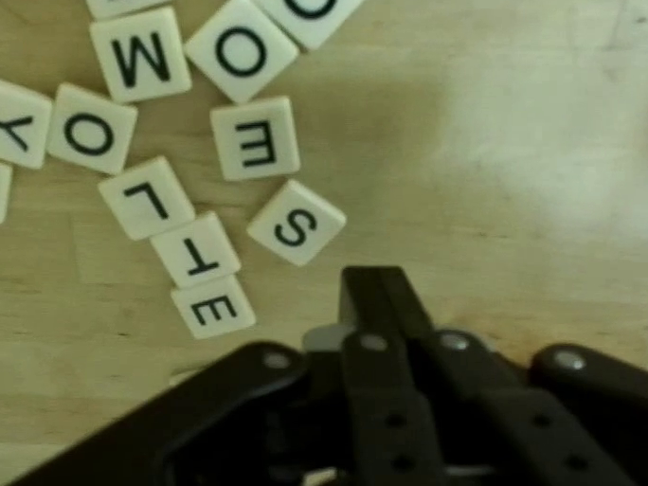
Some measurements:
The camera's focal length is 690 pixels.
Please report the distance between the lens and the letter tiles at x=92, y=129. Use millimeters. 159 millimeters
Compute the norm of the vector from the letter tiles at x=92, y=129 to the point at x=74, y=309. Use millimeters. 61 millimeters
Ranking the point at x=288, y=49 and the point at x=74, y=309 by distance from the camera, which comes out farther? the point at x=74, y=309
Which of the point at x=271, y=189 and the point at x=345, y=9 is at the greater distance from the camera? the point at x=271, y=189
For this image, determine the depth of the point at x=247, y=237. Use millimeters. 183 millimeters
Depth reading at the point at x=219, y=265, in millimeters? 183 millimeters
Next, the distance between the point at x=288, y=49 and the point at x=345, y=9. Use millimeters. 15 millimeters
